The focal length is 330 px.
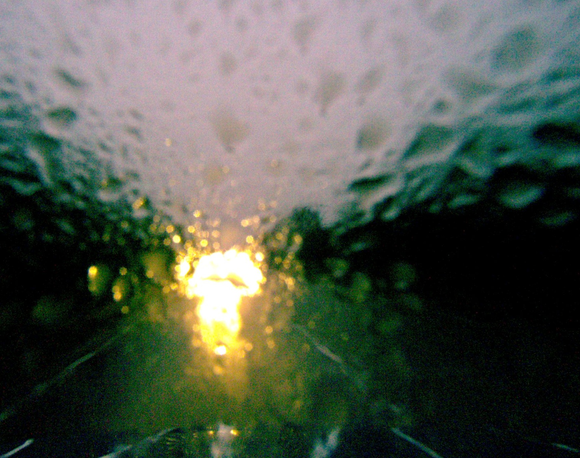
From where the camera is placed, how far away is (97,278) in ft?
58.9

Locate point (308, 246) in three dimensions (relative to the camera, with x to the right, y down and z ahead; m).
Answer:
(2.16, 2.48, 45.26)

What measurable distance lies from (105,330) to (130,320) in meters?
1.41

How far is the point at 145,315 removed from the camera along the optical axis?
368 inches

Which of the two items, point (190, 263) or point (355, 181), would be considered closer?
point (355, 181)

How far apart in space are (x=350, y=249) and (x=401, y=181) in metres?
9.01

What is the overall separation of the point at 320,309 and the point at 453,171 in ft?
40.8

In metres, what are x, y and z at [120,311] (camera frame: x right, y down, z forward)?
(-5.54, 2.67, 9.76)

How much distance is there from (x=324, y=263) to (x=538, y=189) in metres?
23.5

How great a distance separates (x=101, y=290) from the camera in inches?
723

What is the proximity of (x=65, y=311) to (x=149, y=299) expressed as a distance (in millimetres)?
3962

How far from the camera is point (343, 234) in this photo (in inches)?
1295

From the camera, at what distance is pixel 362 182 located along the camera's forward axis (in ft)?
95.3

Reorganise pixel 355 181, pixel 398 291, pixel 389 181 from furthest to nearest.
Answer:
1. pixel 355 181
2. pixel 389 181
3. pixel 398 291

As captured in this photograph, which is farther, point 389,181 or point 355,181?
point 355,181

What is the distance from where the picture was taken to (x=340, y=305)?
11.3 metres

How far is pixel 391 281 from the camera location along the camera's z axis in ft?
61.8

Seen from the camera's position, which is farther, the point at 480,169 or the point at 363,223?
the point at 363,223

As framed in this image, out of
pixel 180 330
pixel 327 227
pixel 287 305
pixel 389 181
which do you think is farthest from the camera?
pixel 327 227

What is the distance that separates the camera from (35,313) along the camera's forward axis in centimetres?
1066

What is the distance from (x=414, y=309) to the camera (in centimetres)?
1059

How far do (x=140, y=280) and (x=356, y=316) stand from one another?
2151cm

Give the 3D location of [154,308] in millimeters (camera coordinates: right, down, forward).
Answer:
(-4774, 2781, 10753)
